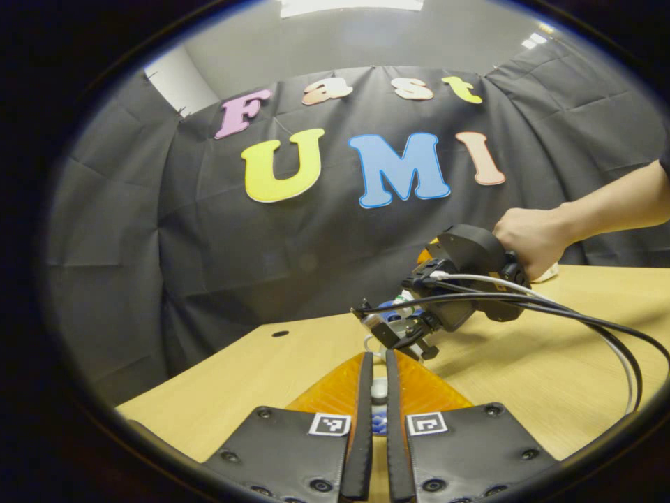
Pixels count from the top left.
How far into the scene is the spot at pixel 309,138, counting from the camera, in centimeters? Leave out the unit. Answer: 79.4
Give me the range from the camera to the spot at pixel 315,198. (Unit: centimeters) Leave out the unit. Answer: 78.4
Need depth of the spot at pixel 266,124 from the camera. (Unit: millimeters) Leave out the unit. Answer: 819
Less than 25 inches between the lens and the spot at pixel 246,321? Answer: nope
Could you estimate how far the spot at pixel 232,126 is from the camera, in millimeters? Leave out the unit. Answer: 845
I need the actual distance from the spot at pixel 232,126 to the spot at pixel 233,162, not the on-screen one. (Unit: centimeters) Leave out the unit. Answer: 27.9
